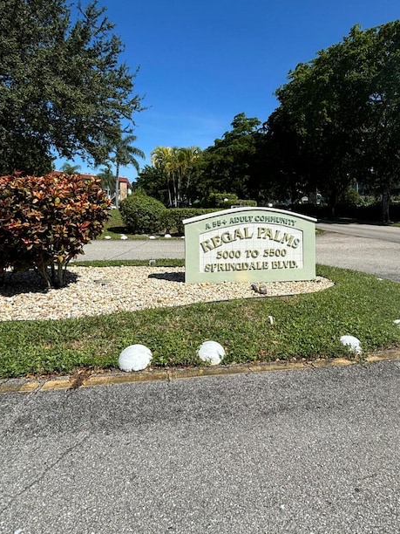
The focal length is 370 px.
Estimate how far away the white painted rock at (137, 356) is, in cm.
317.2
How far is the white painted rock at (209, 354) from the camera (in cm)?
331.7
